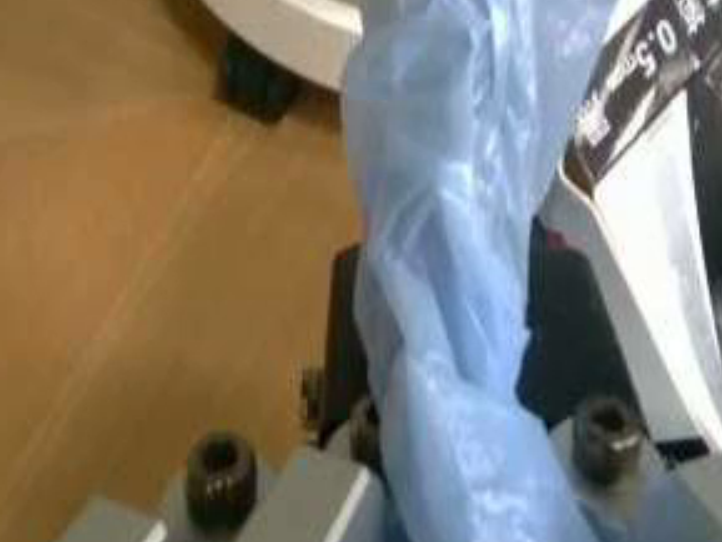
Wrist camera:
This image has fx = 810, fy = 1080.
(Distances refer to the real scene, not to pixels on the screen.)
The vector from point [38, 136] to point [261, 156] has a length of 155 millimeters.
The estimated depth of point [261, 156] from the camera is 587 millimeters.
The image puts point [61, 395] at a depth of 507 millimeters.
